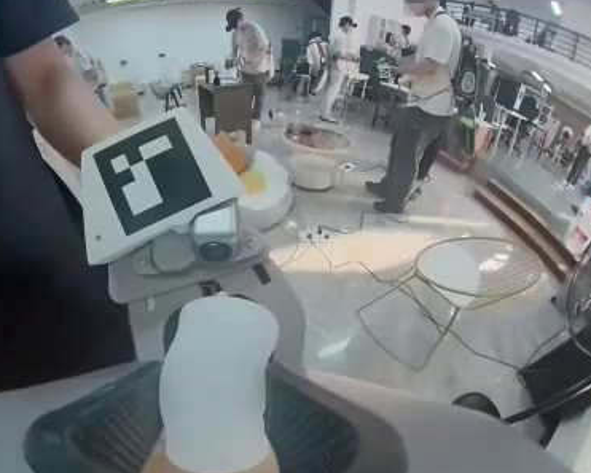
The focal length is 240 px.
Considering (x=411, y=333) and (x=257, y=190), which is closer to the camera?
(x=411, y=333)

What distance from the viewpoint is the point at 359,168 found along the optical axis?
116.24 inches

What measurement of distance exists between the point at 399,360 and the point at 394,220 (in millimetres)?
1297

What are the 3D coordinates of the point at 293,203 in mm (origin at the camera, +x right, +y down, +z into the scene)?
(-9, -295, 2162)

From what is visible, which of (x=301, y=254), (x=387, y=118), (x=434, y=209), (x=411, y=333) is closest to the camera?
(x=411, y=333)

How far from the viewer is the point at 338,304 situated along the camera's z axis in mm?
1456

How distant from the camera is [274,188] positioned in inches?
74.36

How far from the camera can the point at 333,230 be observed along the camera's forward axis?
77.71 inches

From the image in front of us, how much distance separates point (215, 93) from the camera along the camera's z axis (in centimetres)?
240.4

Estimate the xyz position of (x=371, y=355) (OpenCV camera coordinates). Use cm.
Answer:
(43.5, 62.5, 125.6)

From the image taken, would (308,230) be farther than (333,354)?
Yes

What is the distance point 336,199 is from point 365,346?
4.552 feet

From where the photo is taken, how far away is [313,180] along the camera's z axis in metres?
2.277

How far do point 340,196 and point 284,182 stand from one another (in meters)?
0.652

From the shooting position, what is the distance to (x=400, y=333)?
1.392 m

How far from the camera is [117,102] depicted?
12.846 feet

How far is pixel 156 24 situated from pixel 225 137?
5.202 metres

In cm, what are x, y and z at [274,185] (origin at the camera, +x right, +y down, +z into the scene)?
(-15.5, -40.7, 192.1)

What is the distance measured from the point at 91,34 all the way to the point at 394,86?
664.7cm

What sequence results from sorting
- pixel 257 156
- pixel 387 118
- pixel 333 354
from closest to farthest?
pixel 333 354
pixel 257 156
pixel 387 118

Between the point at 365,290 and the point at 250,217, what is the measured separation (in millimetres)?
895

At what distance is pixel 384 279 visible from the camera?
1.681 metres

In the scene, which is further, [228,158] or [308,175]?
[308,175]
